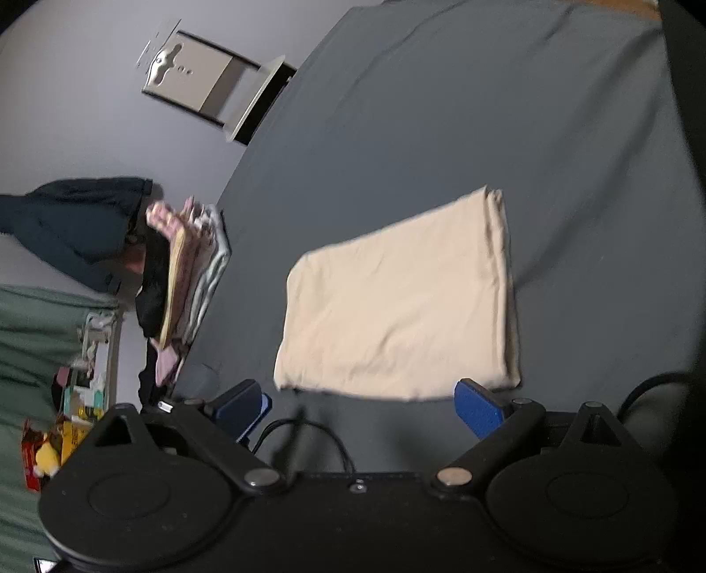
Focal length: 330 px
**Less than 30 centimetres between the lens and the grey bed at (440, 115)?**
yes

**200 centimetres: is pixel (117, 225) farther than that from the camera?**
no

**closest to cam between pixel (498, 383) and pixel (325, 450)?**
pixel (498, 383)

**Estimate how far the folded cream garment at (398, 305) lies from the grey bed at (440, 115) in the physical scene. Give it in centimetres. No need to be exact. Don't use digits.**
sixteen centimetres

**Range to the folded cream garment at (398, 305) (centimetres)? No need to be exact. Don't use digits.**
twenty-one centimetres

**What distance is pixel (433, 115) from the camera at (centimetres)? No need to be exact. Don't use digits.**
twenty-three centimetres

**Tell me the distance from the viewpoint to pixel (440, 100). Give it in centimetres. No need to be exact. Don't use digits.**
twenty-two centimetres

